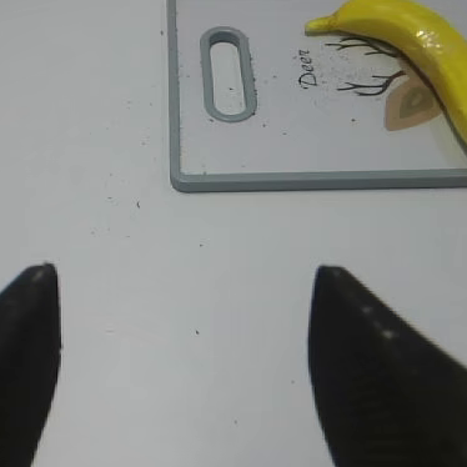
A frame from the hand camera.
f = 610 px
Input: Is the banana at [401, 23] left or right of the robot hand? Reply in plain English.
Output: With respect to the fingers, the banana at [401, 23] is located on the right.
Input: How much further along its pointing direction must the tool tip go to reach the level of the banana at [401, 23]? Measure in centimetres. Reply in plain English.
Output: Projected onto the approach axis, the distance from the fingertips to the banana at [401, 23] comes to 38.1 cm.
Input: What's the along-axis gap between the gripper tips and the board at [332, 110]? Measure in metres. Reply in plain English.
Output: Looking down the gripper's axis, the fingertips are behind the board at [332, 110] by 0.337 m.
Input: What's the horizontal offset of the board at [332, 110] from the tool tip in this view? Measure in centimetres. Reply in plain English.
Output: Measured sideways from the fingers, the position of the board at [332, 110] is 11.4 cm right.
